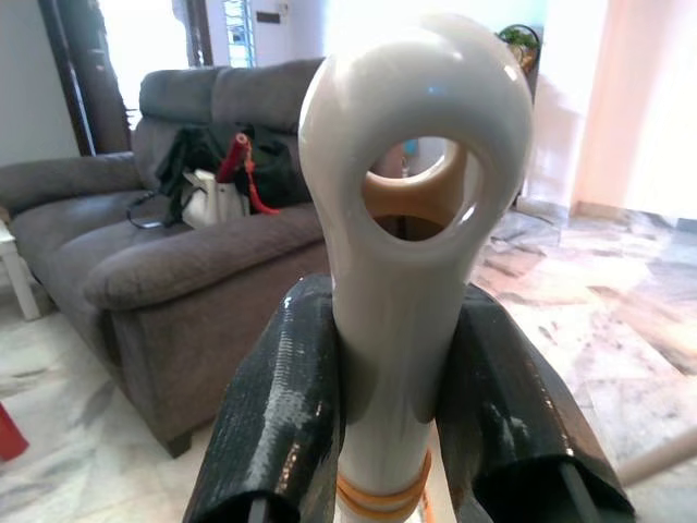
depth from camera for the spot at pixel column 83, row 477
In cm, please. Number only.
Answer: 101.8
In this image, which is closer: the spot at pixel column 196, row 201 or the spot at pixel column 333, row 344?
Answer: spot at pixel column 333, row 344
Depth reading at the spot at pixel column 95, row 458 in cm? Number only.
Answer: 106.7
